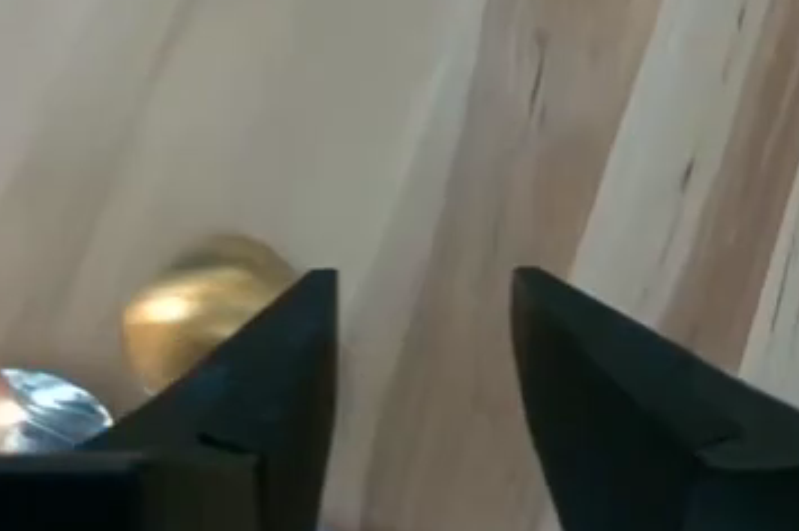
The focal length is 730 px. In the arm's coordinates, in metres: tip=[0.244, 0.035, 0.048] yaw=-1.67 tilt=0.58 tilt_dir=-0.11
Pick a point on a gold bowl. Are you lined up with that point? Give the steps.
Gold bowl: at (203, 318)
Where the gripper would land: (408, 320)
Gap right in the picture: about -0.047 m
Gap up in the picture: about 0.000 m
Picture right, in the arm's axes = (cos(yaw), sin(yaw)) = (cos(-1.67), sin(-1.67)) = (-0.099, -0.995)
Picture up, in the arm's axes = (-sin(yaw), cos(yaw)) = (0.995, -0.099)
Move = gap right * picture right + gap up * picture up = -0.047 * (-0.099, -0.995) + 0.000 * (0.995, -0.099) = (0.005, 0.047) m
Target = tip + move = (0.244, 0.035) + (0.005, 0.047) = (0.249, 0.082) m
Distance to move = sqrt(0.005^2 + 0.047^2) = 0.047 m
Lined up (within 0.02 m)? 0.047 >= 0.02, so no
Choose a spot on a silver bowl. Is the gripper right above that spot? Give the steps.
Silver bowl: at (23, 408)
Where the gripper would land: (408, 320)
Gap right in the picture: about -0.087 m
Gap up in the picture: about -0.020 m
Picture right, in the arm's axes = (cos(yaw), sin(yaw)) = (cos(-1.67), sin(-1.67)) = (-0.099, -0.995)
Picture up, in the arm's axes = (-sin(yaw), cos(yaw)) = (0.995, -0.099)
Move = gap right * picture right + gap up * picture up = -0.087 * (-0.099, -0.995) + (-0.020) * (0.995, -0.099) = (-0.011, 0.089) m
Target = tip + move = (0.244, 0.035) + (-0.011, 0.089) = (0.233, 0.124) m
Distance to move = sqrt((-0.011)^2 + 0.089^2) = 0.090 m
Lined up (within 0.02 m)? 0.090 >= 0.02, so no
